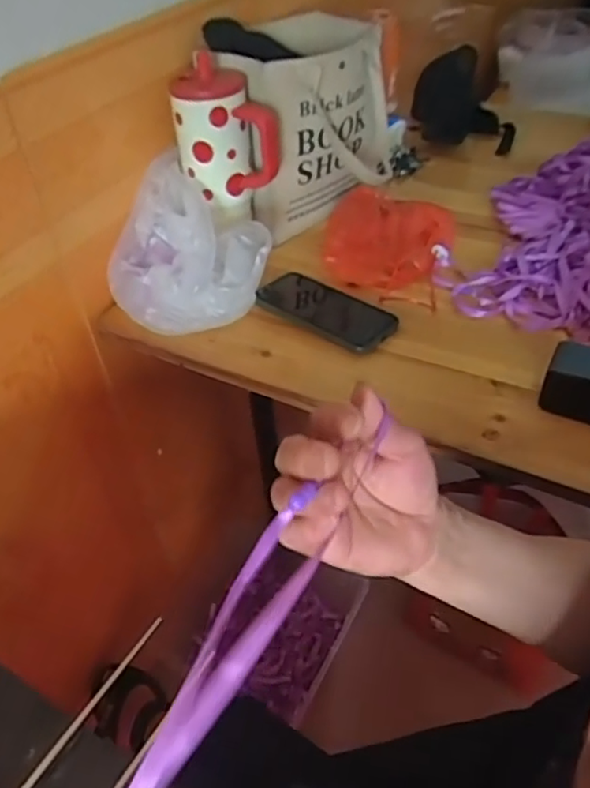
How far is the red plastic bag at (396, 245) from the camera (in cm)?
79.6
